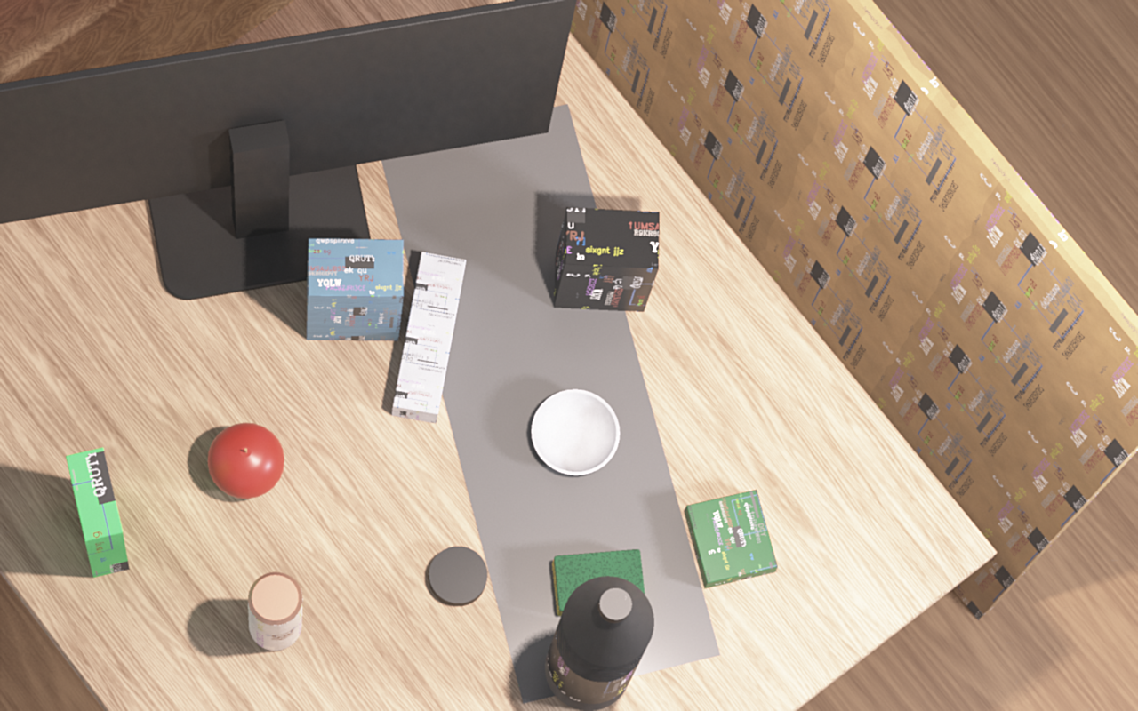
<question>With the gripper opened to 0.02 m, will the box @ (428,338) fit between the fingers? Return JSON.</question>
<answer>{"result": false}</answer>
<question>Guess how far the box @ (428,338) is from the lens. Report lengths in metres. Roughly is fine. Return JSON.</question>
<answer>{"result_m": 3.7}</answer>
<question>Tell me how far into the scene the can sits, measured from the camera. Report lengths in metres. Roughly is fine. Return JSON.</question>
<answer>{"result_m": 3.5}</answer>
